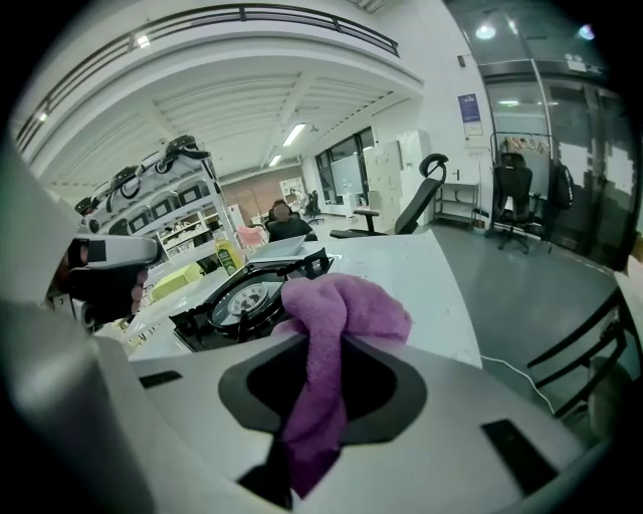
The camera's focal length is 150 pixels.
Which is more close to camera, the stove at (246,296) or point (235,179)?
the stove at (246,296)

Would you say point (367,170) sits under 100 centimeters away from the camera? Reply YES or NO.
NO

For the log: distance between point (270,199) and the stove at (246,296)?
571 centimeters

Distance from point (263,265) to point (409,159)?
302 centimeters

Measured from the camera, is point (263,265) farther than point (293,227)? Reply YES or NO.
NO

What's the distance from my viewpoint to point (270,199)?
513 centimeters

